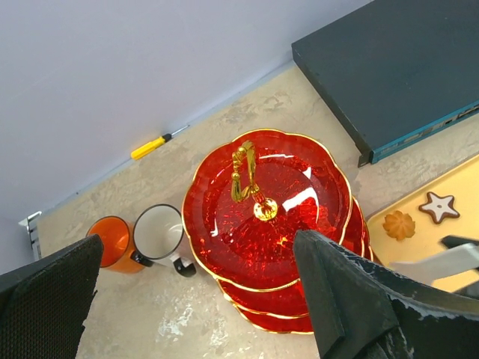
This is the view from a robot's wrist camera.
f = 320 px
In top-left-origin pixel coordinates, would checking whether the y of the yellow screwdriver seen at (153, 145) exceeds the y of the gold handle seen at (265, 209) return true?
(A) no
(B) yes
(A)
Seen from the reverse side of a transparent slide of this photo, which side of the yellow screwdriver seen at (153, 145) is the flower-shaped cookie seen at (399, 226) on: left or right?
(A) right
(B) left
(B)
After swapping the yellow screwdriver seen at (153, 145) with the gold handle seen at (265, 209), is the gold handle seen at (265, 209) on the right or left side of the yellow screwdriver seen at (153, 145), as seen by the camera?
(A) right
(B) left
(B)
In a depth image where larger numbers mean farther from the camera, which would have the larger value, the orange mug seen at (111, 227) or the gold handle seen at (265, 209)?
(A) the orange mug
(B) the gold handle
(A)
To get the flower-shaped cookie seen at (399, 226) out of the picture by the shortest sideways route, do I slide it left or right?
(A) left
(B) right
(B)
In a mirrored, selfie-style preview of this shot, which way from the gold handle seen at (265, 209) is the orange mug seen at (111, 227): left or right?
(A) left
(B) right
(B)
